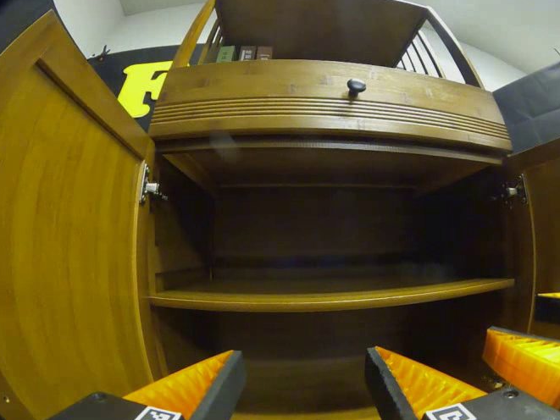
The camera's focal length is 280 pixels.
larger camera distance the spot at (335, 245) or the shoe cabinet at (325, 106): the spot at (335, 245)
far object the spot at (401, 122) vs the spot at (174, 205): the spot at (174, 205)
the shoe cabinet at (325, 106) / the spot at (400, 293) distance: 30.2 centimeters
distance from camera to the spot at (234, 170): 51.4 centimeters
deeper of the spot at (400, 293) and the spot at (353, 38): the spot at (353, 38)
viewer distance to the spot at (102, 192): 20.9 centimeters
